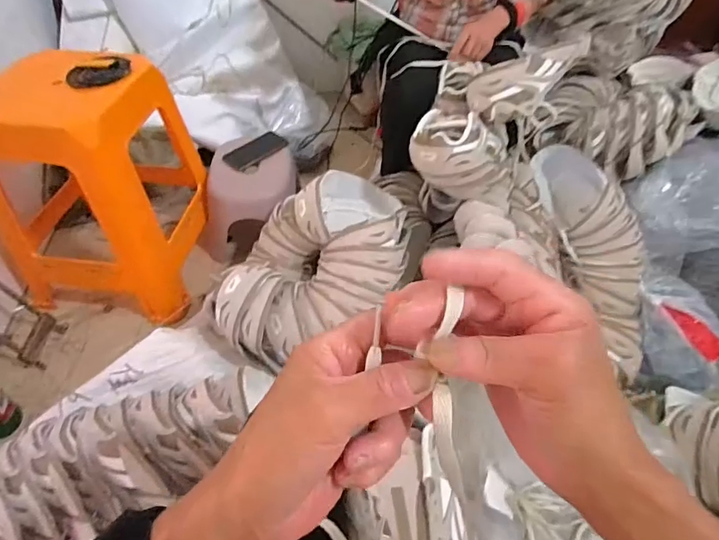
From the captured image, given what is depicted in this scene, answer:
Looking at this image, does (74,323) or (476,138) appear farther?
(74,323)

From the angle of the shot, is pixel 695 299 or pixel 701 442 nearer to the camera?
pixel 701 442

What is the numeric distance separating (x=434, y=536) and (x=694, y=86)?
4.421 ft

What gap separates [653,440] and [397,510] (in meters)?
0.495

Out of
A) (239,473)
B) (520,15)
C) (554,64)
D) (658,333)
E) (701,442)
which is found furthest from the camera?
(520,15)

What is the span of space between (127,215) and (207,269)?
29.9 centimetres

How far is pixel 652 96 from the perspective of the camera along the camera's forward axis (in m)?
1.132

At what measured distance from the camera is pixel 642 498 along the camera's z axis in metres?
0.191

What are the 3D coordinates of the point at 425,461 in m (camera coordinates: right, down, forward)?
(0.061, 0.179, 0.448)

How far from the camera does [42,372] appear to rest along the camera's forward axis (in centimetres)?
92.0

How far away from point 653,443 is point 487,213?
1.445 feet

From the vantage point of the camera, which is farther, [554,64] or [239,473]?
[554,64]

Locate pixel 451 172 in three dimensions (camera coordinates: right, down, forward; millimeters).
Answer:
(170, -183, 872)

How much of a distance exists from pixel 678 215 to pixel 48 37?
1.693 m

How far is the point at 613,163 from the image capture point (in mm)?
1153

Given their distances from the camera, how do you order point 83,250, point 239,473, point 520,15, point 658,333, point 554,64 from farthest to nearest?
1. point 83,250
2. point 520,15
3. point 658,333
4. point 554,64
5. point 239,473

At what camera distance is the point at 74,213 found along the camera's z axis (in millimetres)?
1109

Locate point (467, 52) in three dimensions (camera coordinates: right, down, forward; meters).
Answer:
(0.223, -0.456, 0.972)

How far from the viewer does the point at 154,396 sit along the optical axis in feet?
2.236

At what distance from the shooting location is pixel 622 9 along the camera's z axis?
4.048 feet

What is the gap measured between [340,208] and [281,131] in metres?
0.613

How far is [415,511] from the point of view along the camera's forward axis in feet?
1.396

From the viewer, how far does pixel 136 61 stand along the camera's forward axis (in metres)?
0.863
